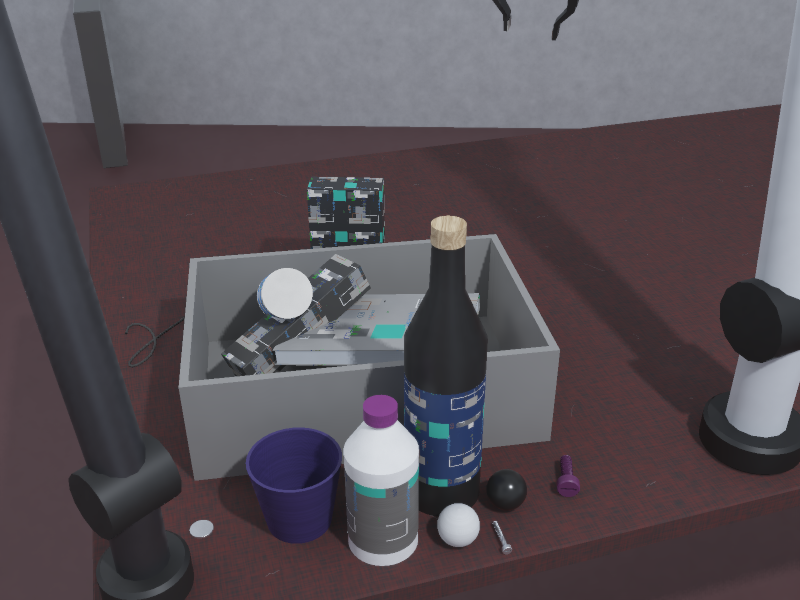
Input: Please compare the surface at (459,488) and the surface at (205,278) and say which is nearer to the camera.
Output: surface at (459,488)
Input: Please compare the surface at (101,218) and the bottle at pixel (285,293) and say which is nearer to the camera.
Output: bottle at pixel (285,293)
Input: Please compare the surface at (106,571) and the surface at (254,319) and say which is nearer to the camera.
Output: surface at (106,571)
